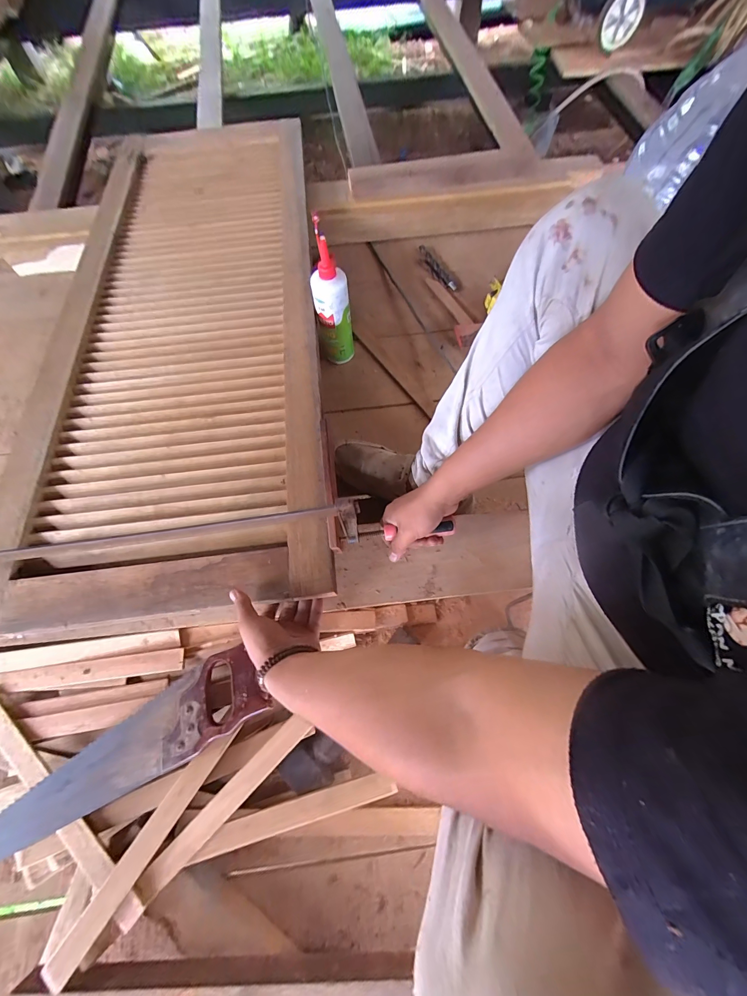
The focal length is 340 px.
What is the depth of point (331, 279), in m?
0.65
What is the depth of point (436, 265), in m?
0.88
